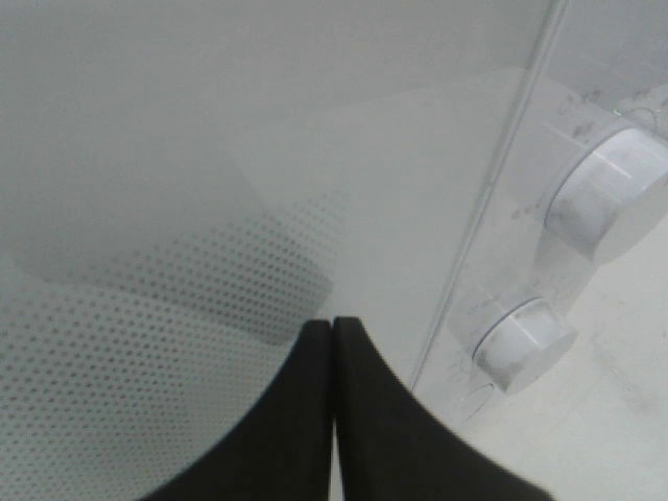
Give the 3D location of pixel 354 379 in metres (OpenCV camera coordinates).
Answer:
(0.004, 0.026, 0.089)

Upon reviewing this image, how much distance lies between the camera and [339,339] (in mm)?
103

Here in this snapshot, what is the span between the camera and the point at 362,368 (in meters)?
0.09

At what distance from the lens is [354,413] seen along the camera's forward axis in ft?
0.26

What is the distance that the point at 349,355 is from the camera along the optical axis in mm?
97

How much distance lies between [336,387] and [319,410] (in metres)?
0.01

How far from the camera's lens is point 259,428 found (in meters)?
0.07

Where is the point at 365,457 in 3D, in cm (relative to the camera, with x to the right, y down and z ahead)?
(0.4, 3.0, 6.7)

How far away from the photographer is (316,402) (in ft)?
0.27

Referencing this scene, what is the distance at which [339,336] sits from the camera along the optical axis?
0.344ft

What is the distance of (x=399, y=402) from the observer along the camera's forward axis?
0.08 m

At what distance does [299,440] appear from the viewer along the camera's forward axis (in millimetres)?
72

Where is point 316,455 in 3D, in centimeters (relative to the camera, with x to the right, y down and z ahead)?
(-0.2, 3.0, 6.9)
